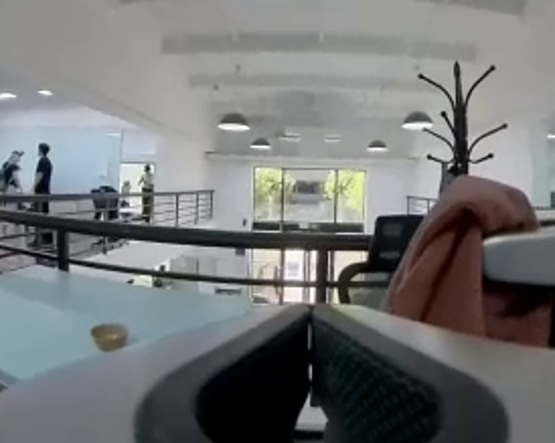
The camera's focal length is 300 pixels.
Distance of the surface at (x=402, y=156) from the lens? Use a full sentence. Seen from the camera, the surface at (x=402, y=156) lies at a depth of 6.75m.
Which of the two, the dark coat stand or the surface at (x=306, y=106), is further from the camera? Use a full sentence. When the dark coat stand and the surface at (x=306, y=106) are compared by camera distance, the farther is the surface at (x=306, y=106).
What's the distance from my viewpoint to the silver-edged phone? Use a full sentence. I can't find the silver-edged phone in this picture.
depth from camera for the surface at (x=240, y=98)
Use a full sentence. The surface at (x=240, y=98) has a depth from the camera of 6.44m.
